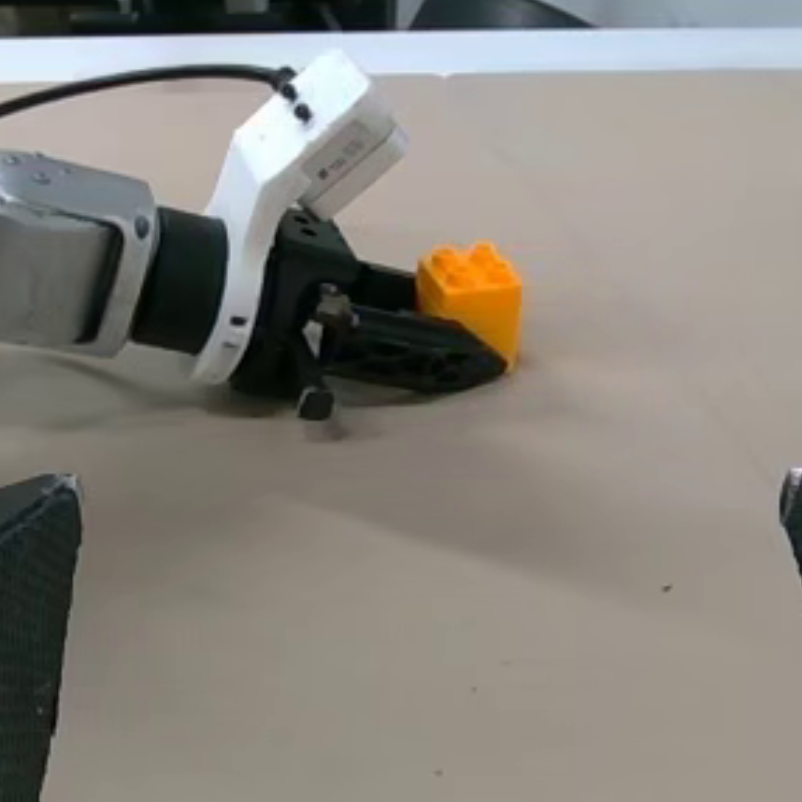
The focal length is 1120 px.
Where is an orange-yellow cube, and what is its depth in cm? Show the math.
Pixel: (464, 284)
Opposite edges: (419, 304), (520, 304)
Span in pixels = 520 - 419 = 101 px
Actual span: about 3.7 cm
Distance = focal length * actual span / span in pixels = 1120 * 3.7 / 101 = 41.0 cm
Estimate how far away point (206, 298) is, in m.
0.359
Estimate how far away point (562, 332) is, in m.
0.449
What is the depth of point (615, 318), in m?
0.462
